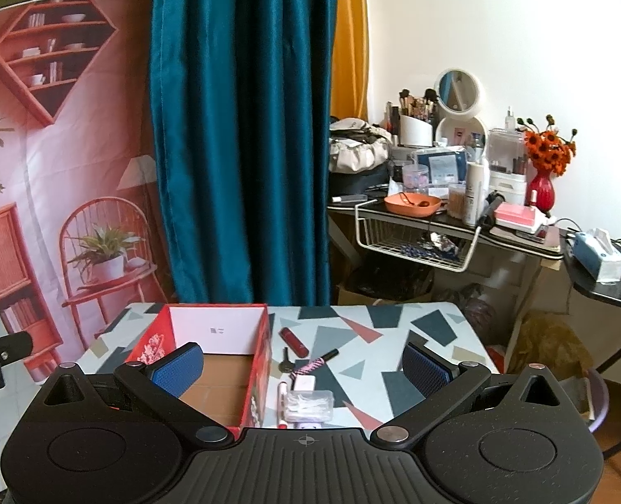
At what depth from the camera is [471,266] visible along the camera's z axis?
1293mm

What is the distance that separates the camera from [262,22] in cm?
74.3

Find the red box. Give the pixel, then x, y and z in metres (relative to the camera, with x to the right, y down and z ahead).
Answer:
(218,355), at (-0.216, 0.242, 0.672)

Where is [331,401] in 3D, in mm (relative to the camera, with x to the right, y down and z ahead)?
(38, 265, 500)

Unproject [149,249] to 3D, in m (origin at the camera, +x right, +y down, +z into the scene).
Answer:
(-0.734, -0.021, 1.264)

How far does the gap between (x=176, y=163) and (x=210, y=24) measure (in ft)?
1.411

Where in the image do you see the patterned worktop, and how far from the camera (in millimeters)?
[400,334], 746 millimeters

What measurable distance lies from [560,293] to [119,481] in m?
1.500

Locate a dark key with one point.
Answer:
(285, 361)

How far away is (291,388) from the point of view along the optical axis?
585 millimetres

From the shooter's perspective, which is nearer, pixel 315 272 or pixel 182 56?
pixel 182 56

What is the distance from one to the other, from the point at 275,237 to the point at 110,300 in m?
0.871

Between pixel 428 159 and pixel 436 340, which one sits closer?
pixel 436 340

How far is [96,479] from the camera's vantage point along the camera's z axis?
3.2 cm

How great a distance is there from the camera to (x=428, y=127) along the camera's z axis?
3.524 ft

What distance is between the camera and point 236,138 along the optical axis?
0.781 m

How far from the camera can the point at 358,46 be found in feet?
7.180

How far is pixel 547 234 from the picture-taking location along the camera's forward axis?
2.307 ft

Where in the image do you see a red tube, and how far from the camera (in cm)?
(293, 341), 70.6 cm

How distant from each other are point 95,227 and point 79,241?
0.301ft

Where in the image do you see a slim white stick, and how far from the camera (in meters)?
[281,398], 0.544 meters

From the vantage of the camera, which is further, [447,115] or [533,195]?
[447,115]

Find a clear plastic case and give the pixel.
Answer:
[309, 405]
